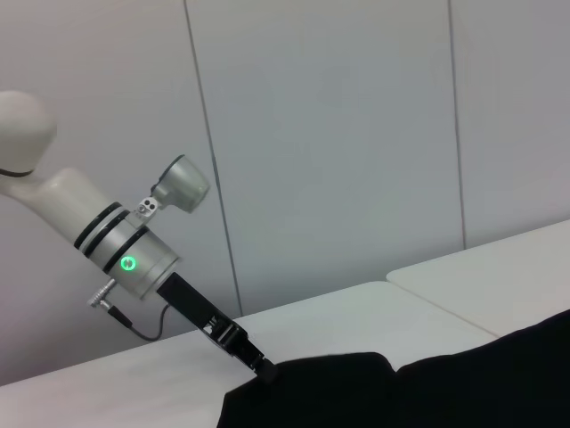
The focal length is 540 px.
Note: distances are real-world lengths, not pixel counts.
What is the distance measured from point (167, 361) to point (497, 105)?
65.5 cm

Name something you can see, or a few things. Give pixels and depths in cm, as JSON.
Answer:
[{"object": "black shirt", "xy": [401, 392], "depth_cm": 51.5}, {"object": "white table", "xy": [374, 308], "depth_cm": 73.8}]

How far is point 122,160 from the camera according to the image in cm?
77.0

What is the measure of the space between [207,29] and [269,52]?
0.092 metres

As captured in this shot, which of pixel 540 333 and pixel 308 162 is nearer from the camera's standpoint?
pixel 540 333

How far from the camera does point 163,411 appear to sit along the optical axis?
22.49 inches

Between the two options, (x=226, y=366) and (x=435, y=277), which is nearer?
(x=226, y=366)

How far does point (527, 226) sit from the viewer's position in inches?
38.42

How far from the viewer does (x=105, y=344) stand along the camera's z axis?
808 mm

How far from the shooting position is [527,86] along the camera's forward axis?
910 mm

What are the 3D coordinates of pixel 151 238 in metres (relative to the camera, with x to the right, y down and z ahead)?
(-0.130, 0.021, 0.506)

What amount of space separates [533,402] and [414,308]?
250 mm

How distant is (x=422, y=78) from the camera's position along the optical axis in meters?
0.856

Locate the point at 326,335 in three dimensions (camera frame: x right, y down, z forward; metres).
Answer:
(0.045, 0.150, 0.677)

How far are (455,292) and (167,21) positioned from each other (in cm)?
54.0

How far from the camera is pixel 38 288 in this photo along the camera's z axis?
76.9 cm

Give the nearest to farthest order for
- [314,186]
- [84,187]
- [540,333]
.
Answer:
[84,187]
[540,333]
[314,186]

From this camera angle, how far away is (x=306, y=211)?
33.81 inches
